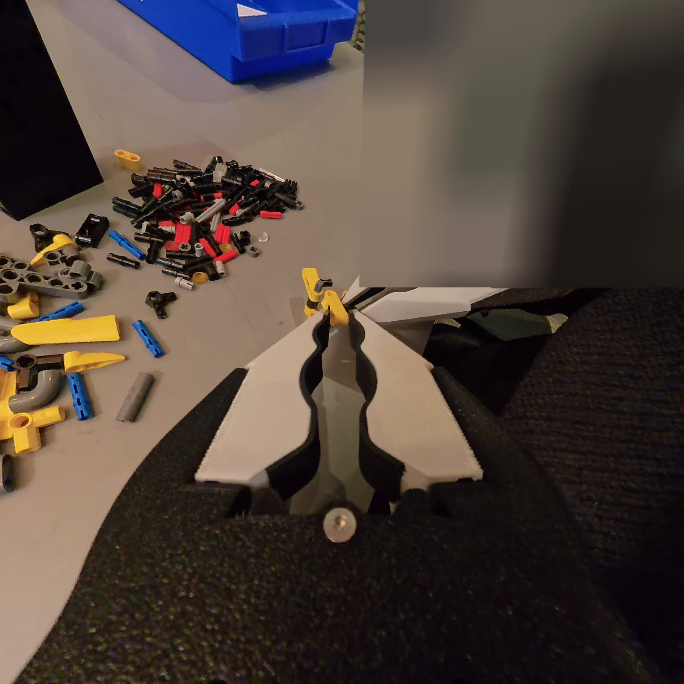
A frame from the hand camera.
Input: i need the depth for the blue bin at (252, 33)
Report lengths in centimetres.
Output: 25.7cm
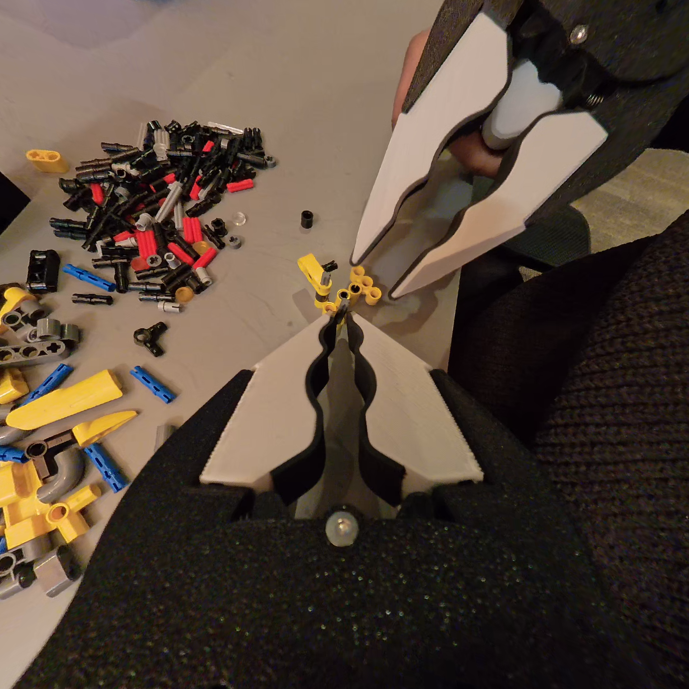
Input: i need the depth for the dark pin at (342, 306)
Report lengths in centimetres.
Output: 15.2cm
